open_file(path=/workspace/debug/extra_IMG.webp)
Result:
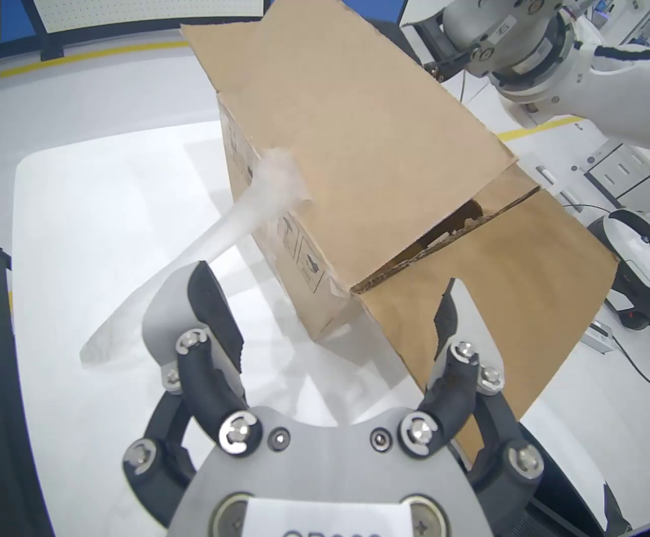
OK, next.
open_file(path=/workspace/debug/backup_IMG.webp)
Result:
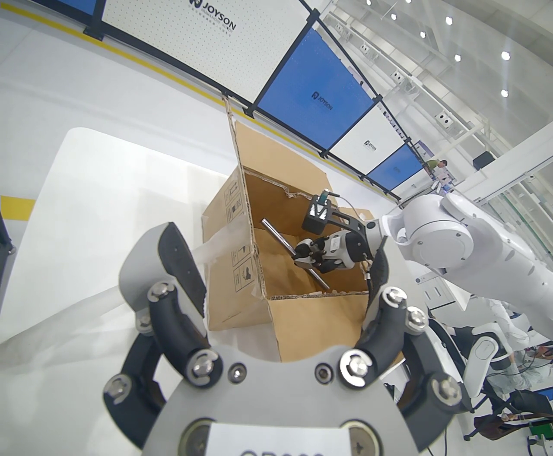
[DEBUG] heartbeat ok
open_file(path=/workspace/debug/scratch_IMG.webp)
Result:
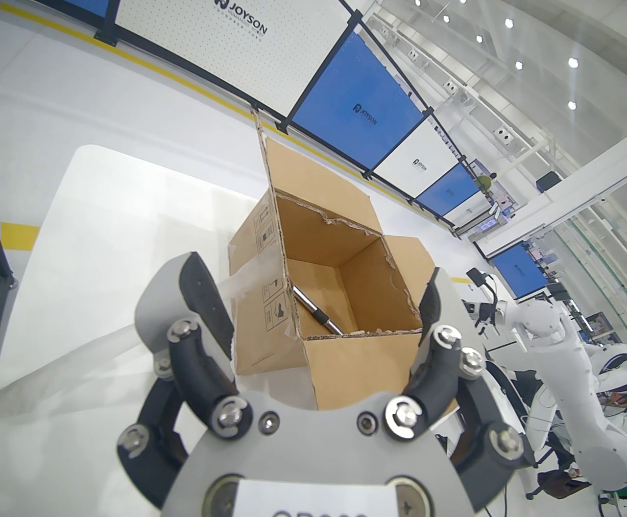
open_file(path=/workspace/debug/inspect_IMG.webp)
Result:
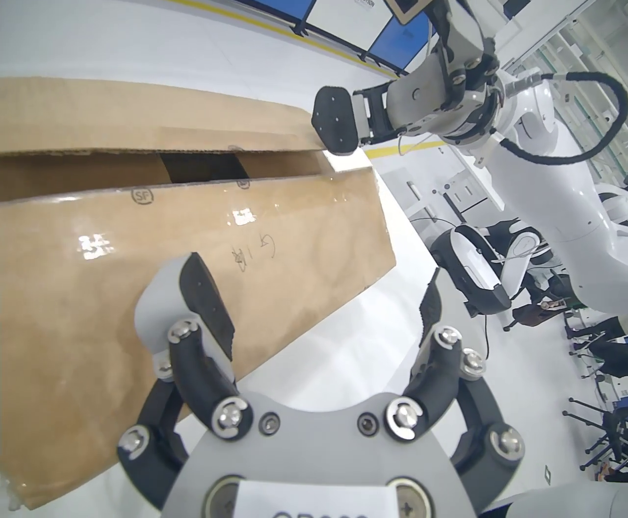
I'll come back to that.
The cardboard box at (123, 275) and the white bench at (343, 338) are 33.9 cm apart.
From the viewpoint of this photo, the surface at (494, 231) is 183.0 cm away.
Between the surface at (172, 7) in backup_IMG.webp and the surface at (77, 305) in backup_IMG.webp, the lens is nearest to the surface at (77, 305) in backup_IMG.webp.
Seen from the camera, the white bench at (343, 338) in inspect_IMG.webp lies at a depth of 39.4 cm.
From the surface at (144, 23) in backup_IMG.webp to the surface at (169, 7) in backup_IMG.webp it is 23.9 cm.
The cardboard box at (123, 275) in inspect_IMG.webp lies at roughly 11.0 cm from the camera.
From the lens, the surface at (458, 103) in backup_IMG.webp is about 476.1 cm away.
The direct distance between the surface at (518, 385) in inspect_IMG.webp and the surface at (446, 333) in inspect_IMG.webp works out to 280.8 cm.
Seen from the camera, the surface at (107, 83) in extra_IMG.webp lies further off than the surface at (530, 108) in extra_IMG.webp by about 100.2 cm.
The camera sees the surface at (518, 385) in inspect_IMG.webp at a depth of 198.3 cm.
